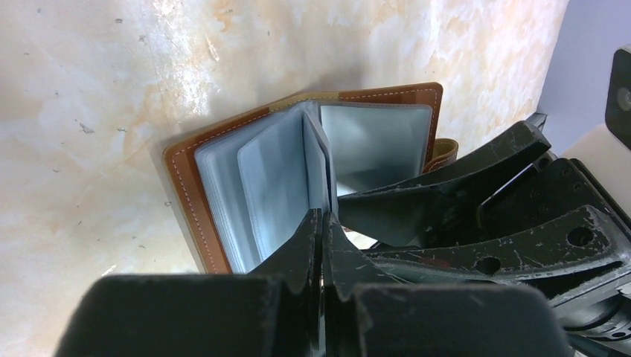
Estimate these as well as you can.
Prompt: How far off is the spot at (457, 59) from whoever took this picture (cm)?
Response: Approx. 28.6 cm

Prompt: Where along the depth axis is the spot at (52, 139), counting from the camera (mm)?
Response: Approx. 111 mm

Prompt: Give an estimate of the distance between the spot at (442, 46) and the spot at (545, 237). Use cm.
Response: Approx. 19.1 cm

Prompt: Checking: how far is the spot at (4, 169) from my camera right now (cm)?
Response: Approx. 10.5 cm

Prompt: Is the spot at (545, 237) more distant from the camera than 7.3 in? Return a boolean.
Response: False

